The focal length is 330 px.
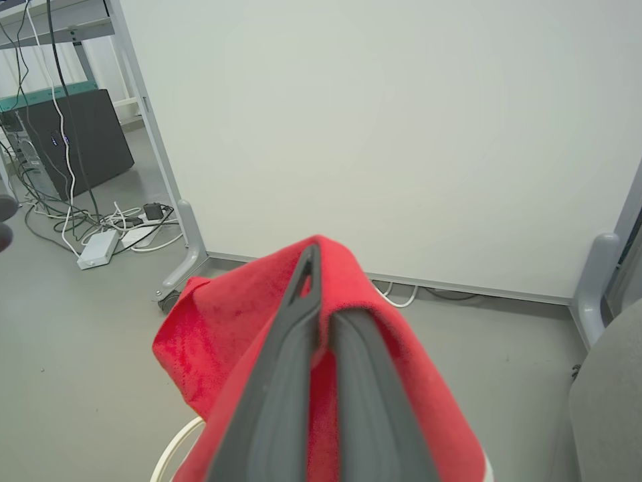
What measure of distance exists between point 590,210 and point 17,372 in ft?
4.158

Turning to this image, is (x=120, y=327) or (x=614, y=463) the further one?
(x=120, y=327)

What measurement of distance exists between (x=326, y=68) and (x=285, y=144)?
175mm

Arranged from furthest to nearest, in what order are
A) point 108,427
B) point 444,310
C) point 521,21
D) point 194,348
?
1. point 444,310
2. point 108,427
3. point 521,21
4. point 194,348

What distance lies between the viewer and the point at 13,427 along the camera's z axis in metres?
0.627

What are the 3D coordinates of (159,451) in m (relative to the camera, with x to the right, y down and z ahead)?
(-0.284, 0.371, 0.568)

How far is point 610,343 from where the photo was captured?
37.6 centimetres

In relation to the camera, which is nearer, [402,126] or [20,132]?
[402,126]

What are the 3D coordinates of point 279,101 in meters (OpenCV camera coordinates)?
(-0.084, -0.279, 0.650)

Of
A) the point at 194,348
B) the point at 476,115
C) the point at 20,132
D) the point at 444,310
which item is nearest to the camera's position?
the point at 194,348

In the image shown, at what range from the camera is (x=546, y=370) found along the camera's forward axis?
2.044 feet

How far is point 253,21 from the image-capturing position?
58.7 cm

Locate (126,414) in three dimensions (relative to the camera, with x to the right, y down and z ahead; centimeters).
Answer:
(-38.3, 34.0, 63.5)

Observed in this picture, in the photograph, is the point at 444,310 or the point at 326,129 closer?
the point at 326,129

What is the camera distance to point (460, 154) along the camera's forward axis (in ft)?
1.929

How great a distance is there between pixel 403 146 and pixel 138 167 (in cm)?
197.7

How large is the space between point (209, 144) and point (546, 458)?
88.1cm

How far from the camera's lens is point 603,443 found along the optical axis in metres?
0.335

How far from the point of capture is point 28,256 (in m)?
1.214

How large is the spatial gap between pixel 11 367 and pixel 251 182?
2.390 ft

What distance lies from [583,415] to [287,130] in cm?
66.9

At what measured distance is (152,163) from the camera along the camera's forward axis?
83.07 inches

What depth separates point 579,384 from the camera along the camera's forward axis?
1.396 feet
